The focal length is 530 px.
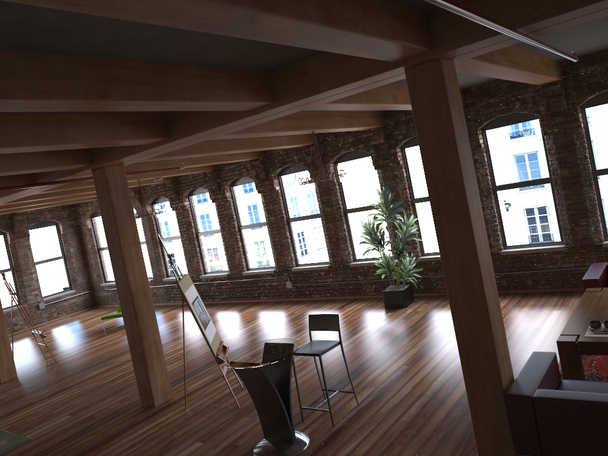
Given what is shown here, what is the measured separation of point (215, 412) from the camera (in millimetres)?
6057

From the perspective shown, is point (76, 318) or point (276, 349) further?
point (76, 318)

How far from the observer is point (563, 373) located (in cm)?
472

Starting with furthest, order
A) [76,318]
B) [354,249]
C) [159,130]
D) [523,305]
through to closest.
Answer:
[76,318] → [354,249] → [523,305] → [159,130]

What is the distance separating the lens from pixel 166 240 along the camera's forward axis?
13.8 m

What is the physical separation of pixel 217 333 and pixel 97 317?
879cm

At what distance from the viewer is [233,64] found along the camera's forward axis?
4.07 meters

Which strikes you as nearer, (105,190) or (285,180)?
(105,190)

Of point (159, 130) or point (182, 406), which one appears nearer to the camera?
point (159, 130)

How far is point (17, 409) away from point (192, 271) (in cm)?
579

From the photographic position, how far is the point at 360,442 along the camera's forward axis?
473 cm

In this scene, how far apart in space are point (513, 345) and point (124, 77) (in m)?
5.28

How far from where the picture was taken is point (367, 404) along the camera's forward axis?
548cm

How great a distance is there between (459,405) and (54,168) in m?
5.09

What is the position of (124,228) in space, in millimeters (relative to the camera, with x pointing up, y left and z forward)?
(-316, 2252, 6596)

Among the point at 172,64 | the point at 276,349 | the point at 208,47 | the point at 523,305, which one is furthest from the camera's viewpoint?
the point at 523,305

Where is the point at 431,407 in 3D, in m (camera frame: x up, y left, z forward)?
(-1.99, -1.24, 5.12)

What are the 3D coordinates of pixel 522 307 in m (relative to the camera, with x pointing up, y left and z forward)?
(-1.51, -3.18, 7.67)

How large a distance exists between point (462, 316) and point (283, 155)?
7.25 m

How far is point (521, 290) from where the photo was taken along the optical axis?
332 inches

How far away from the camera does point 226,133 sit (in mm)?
5678

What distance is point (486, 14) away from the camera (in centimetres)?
349

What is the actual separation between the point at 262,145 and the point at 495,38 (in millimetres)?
5701
